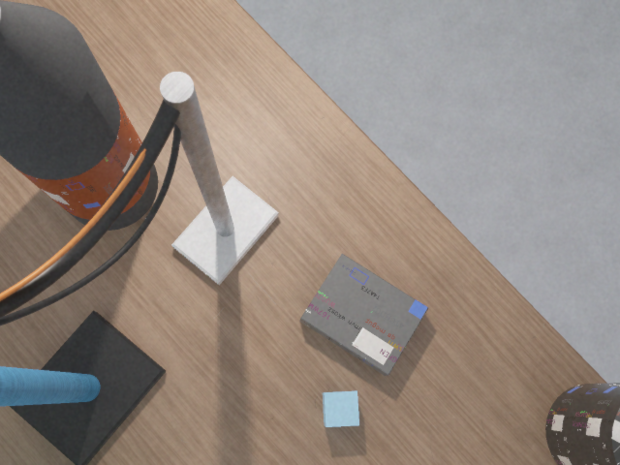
The distance between the lens and the bottle at (40,102) is 39.4 cm.
The range from the camera to the box at (364,315) is 59.8 cm.
From where the picture was taken, the block at (340,409) is about 57.9 cm away.
Taking depth into account, the bottle at (40,102) and the box at (364,315) are 32.0 cm apart.
From the viewpoint of this photo, point (42,449) is 58.9 cm away.
The distance from point (131,399) to the block at (340,409) is 17.6 cm.
Ranking point (59,192) and point (508,399) by depth, the farther comes out as point (508,399).
As the crow flies, point (306,368) to point (59,192) is 25.5 cm.
